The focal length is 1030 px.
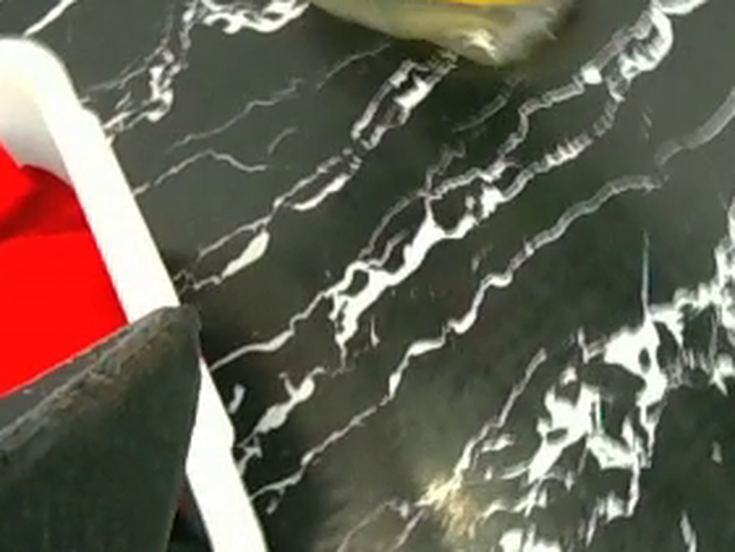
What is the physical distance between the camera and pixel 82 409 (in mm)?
112

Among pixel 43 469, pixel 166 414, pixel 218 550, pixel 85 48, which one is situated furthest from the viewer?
pixel 85 48

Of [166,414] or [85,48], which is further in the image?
[85,48]

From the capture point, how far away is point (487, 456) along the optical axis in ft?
1.26

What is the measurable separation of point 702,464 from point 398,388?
0.392 ft

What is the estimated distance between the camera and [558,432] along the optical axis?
37.8 centimetres

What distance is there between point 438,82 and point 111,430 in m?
0.35

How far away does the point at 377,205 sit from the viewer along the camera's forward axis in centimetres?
44.0

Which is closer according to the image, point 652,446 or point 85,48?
point 652,446

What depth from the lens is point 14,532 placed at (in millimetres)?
97

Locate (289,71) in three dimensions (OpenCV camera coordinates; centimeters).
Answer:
(-3.6, -9.6, 48.4)

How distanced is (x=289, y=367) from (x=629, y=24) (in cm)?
20.4

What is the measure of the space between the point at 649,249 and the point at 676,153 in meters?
0.04

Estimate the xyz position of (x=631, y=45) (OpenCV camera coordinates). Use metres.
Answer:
(0.113, -0.098, 0.423)

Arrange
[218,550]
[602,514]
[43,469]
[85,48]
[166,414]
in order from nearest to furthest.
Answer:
[43,469] → [166,414] → [218,550] → [602,514] → [85,48]

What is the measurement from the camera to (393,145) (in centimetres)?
44.9

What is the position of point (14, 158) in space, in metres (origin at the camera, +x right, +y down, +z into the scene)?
(-0.140, -0.048, 0.426)

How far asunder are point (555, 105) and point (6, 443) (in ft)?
1.17

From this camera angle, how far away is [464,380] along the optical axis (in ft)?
1.31

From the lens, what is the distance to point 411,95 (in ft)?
1.49

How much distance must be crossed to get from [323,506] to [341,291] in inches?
3.42

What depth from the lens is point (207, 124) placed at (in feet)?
1.61
